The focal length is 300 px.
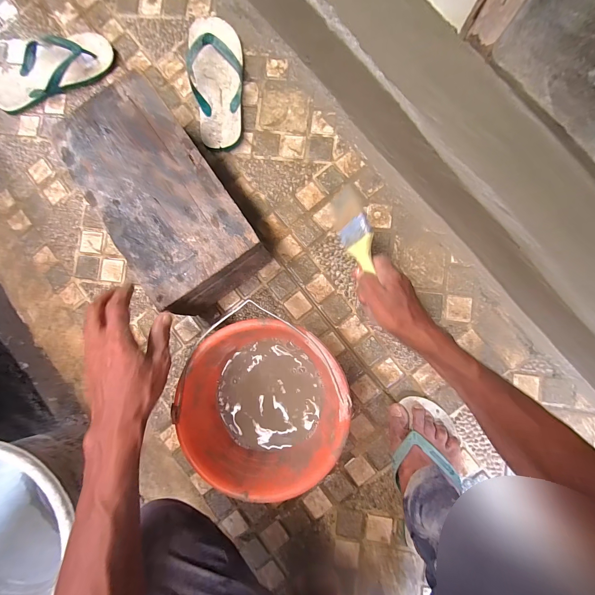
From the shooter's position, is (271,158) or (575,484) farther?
(271,158)

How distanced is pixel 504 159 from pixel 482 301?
0.235m

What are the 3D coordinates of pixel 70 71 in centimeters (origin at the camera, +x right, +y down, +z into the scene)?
(-44.4, -44.0, 57.5)

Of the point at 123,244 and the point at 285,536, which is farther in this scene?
the point at 285,536

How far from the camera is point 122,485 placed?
0.936 feet

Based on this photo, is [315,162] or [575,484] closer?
[575,484]

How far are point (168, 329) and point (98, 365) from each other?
0.087 meters

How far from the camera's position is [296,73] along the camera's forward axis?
1.957 ft

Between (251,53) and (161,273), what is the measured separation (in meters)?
0.492

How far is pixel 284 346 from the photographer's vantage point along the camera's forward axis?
1.621ft

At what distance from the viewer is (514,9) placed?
0.388m

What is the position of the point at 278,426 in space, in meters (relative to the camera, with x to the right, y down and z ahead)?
(-0.033, 0.215, 0.491)

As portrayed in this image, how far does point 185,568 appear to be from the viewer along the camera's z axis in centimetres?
32.2

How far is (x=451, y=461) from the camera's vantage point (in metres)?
0.502

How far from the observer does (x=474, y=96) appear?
45.2cm

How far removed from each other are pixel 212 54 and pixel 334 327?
590 mm

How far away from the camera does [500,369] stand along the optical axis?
54.2 cm

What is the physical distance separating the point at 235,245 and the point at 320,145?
299 millimetres

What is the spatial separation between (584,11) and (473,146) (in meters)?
0.155

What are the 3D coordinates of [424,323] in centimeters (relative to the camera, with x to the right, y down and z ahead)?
(15.5, 3.2, 37.1)

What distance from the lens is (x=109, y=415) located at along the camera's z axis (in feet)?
0.987

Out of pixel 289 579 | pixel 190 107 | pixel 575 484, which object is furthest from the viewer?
pixel 190 107

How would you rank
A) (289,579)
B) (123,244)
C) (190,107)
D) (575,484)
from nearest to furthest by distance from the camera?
(575,484) < (123,244) < (289,579) < (190,107)
